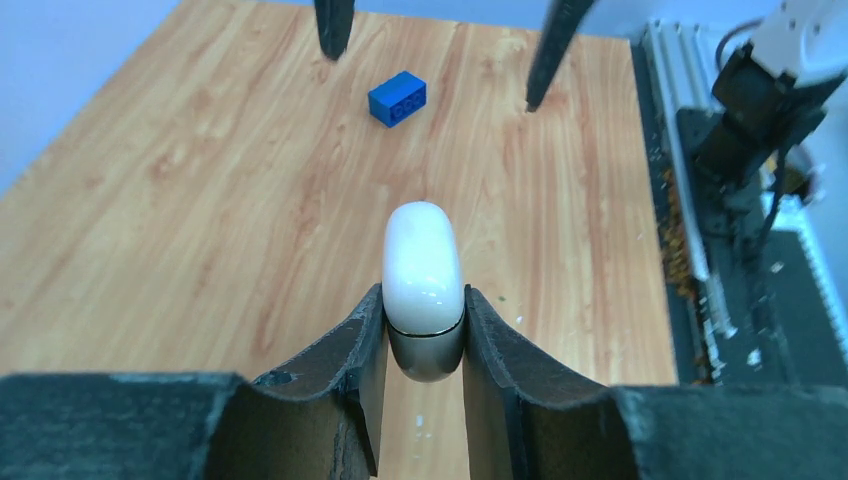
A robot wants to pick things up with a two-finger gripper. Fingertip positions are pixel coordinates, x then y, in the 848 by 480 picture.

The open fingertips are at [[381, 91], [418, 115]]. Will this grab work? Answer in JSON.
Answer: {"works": true}

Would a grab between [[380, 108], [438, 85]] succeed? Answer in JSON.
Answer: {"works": false, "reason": "finger_hits_object"}

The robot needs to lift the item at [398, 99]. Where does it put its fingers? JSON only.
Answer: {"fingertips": [[381, 126], [430, 95]]}

